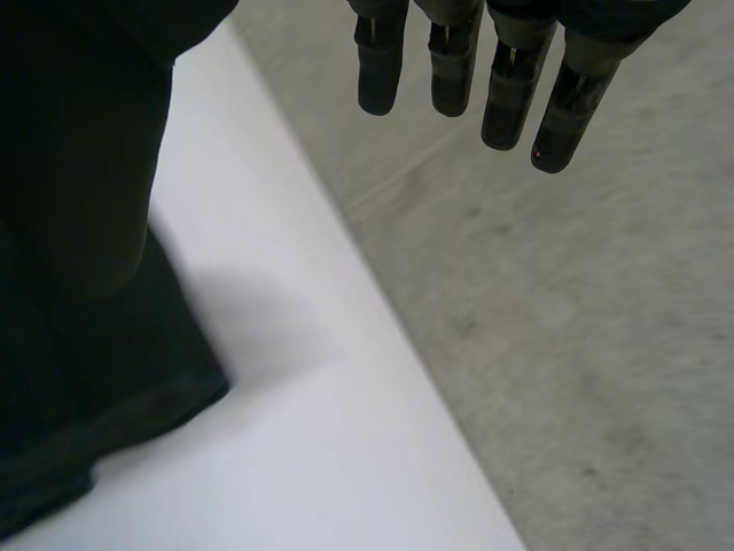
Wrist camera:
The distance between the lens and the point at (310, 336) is 14.2 in.
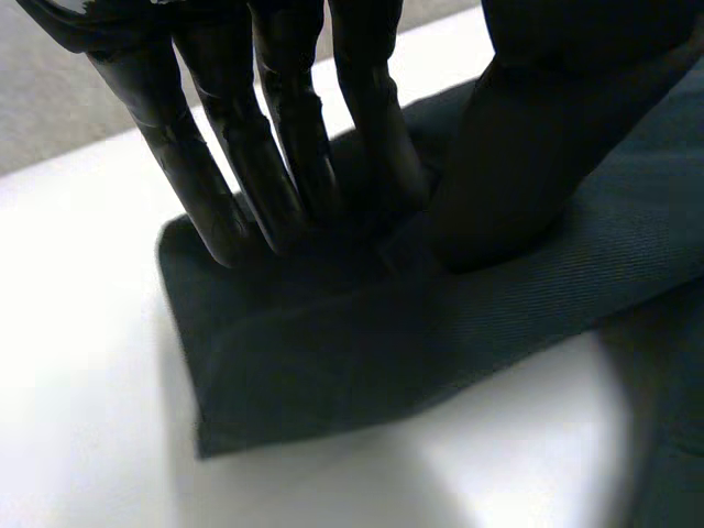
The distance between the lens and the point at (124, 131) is 21.1 in.
